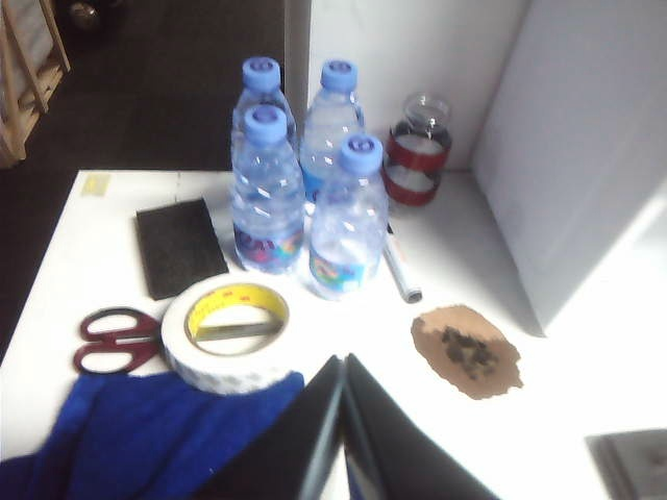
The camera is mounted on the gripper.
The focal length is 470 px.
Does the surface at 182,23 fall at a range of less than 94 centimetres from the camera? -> No
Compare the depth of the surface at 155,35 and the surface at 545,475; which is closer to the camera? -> The surface at 545,475
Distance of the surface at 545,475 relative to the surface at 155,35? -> ~235.9 centimetres
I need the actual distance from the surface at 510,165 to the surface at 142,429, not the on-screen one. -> ~40.2 centimetres
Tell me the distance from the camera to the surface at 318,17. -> ~41.5 centimetres
